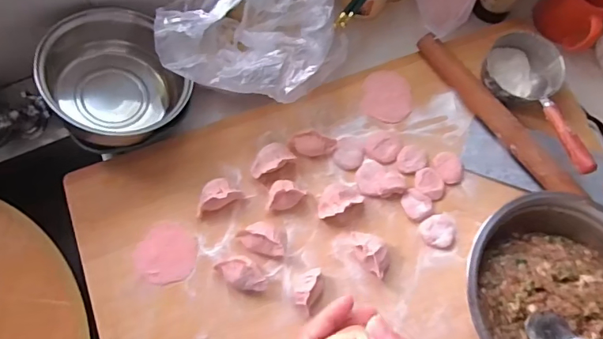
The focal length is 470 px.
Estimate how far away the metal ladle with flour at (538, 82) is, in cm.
57.8
